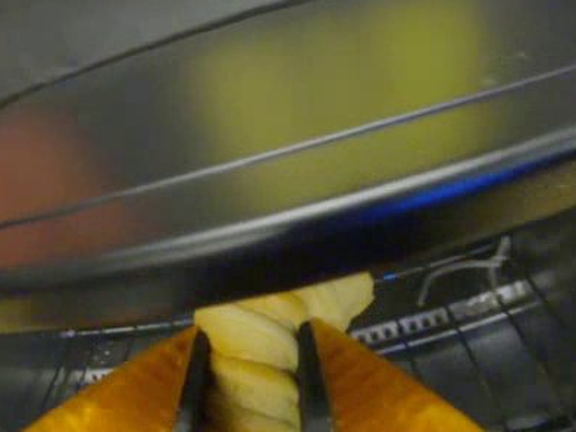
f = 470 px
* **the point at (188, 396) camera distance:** 11.1 centimetres
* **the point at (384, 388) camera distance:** 11.0 centimetres
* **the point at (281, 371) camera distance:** 13.3 centimetres
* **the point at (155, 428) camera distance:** 9.6 centimetres
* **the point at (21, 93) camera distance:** 46.1 centimetres
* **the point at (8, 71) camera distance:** 44.6 centimetres
